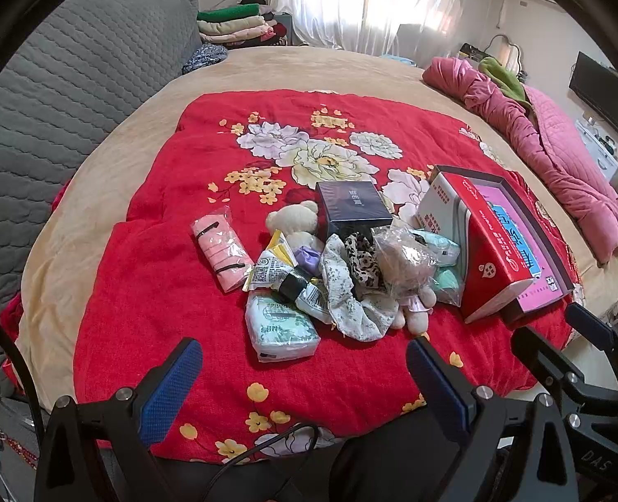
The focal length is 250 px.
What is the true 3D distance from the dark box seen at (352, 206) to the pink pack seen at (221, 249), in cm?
15.4 cm.
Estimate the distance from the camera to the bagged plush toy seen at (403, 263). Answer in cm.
21.5 cm.
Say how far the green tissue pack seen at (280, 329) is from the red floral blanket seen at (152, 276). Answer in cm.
17.3 cm.
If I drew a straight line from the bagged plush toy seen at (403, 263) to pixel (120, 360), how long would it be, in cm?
30.1 cm.
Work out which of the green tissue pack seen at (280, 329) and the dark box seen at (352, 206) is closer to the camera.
The green tissue pack.
